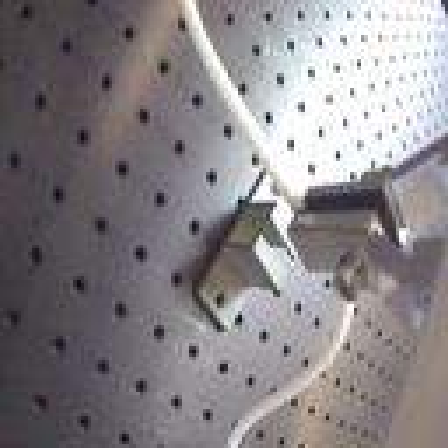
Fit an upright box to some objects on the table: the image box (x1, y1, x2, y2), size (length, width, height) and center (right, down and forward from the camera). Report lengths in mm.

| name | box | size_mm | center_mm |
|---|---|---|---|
| metal bracket | [200, 196, 294, 329] | [61, 42, 29] | [19, 22, 221] |

